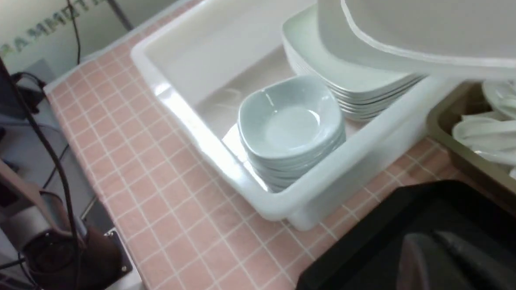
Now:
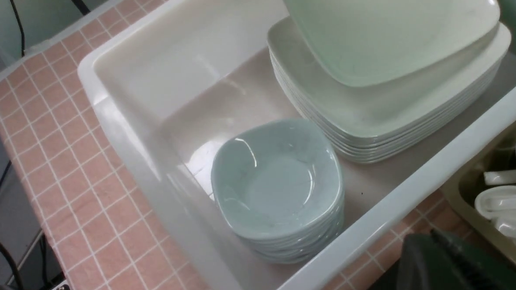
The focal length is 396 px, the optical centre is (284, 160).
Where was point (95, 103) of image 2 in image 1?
[147, 73]
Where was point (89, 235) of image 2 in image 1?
[135, 192]
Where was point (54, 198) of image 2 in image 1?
[105, 166]
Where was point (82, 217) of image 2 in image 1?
[128, 179]
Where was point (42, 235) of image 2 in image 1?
[95, 198]
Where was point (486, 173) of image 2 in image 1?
[463, 116]
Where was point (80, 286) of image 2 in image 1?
[127, 230]
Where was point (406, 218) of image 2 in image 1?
[399, 160]
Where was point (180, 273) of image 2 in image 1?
[211, 215]
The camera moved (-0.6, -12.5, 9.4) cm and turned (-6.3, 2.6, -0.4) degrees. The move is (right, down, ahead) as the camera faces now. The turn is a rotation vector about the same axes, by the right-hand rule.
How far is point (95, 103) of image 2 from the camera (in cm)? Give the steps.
In image 1: (147, 73)
Lens distortion: small
With the camera's turn undone = (147, 73) rotated by (6.3, -2.6, 0.4) degrees = (123, 23)
Disparity in y = 23 - 103 = -80 px
Pixels from centre = 23 - 160 = -137 px
Depth = (focal length × move down - pixels from centre × move ahead) / disparity = (396 × (-12.5) - (-137) × 9.4) / (-80) = (-4950 - (-1287.8)) / (-80) = -3662.2 / (-80) = 45.8 cm
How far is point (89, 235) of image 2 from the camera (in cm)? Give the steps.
In image 1: (135, 192)
Lens distortion: small
With the camera's turn undone = (135, 192) rotated by (6.3, -2.6, 0.4) degrees = (114, 147)
Disparity in y = 147 - 235 = -88 px
Pixels from centre = 147 - 160 = -13 px
Depth = (focal length × move down - pixels from centre × move ahead) / disparity = (396 × (-12.5) - (-13) × 9.4) / (-88) = (-4950 - (-122.2)) / (-88) = -4827.8 / (-88) = 54.9 cm
